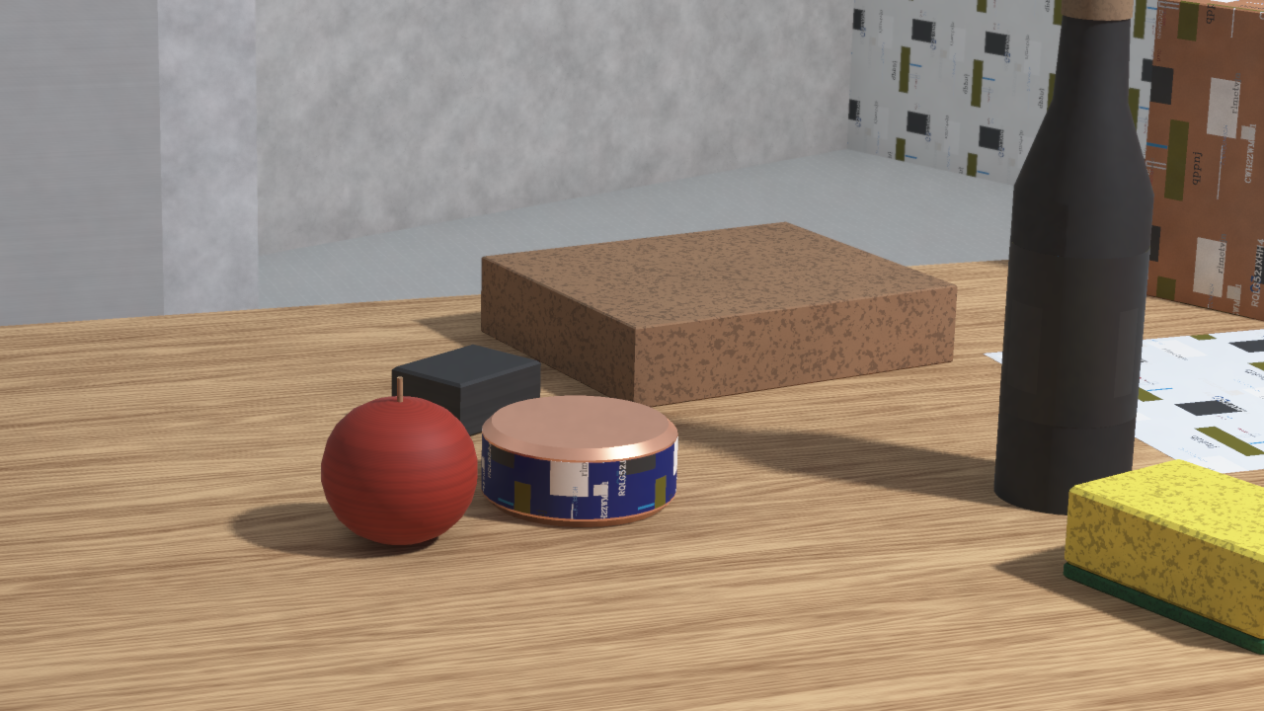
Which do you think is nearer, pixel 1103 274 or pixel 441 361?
pixel 1103 274

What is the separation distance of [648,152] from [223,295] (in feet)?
5.09

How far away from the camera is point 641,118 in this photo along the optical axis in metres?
5.33

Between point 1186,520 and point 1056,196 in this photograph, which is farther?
point 1056,196

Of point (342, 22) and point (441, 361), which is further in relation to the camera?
point (342, 22)

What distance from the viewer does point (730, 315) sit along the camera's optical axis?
1.34 metres

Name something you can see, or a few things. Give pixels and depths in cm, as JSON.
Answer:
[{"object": "can", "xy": [579, 460], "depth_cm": 114.9}, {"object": "box", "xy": [716, 312], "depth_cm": 134.5}]

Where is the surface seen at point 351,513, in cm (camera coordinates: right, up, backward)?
(-11.4, -6.4, -111.2)

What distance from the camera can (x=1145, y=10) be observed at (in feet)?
16.95

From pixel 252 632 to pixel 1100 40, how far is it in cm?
43.0

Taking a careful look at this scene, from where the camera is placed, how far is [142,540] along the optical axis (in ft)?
3.71

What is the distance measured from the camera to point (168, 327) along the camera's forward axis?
4.745 ft

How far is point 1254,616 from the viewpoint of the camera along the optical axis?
104.0cm

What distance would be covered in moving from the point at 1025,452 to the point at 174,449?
38.3 centimetres

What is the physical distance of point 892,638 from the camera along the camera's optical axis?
1049 millimetres

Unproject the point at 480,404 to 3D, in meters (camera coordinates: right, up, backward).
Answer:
(-0.071, -0.023, -1.277)

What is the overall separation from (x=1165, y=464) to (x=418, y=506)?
0.31 meters

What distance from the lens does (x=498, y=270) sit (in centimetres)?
142.8
